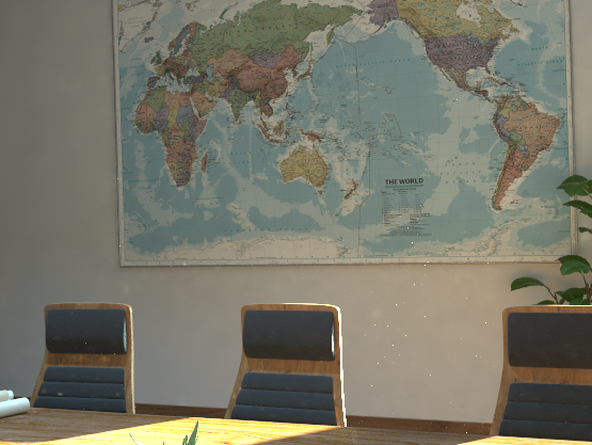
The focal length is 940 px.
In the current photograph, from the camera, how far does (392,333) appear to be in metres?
6.41

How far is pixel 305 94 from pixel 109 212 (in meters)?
1.77

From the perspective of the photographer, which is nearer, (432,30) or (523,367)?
(523,367)

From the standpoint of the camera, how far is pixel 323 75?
6525mm

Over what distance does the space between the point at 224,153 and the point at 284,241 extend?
78 centimetres

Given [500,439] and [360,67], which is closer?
[500,439]

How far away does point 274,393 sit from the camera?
3532 millimetres

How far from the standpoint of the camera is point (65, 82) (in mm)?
7211

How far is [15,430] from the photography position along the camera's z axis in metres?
2.92

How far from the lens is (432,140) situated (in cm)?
629

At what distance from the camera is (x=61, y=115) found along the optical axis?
285 inches

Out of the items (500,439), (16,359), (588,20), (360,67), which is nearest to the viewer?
(500,439)

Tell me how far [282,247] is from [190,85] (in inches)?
53.6

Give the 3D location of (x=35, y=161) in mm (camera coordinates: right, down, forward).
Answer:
(-2051, -481, 7307)

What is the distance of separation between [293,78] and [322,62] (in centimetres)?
23

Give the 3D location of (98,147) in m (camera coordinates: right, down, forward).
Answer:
(-1.51, -0.57, 7.12)

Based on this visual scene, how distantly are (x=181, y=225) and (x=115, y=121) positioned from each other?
37.7 inches

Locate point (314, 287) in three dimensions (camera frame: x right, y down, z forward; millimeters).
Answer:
(121, 451, 6581)

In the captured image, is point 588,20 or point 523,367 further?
point 588,20

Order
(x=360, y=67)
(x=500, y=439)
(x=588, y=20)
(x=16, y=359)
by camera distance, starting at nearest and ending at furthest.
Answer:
(x=500, y=439)
(x=588, y=20)
(x=360, y=67)
(x=16, y=359)

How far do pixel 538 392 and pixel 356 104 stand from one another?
3501mm

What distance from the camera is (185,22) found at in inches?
270

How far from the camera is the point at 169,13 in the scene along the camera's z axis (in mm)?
6898
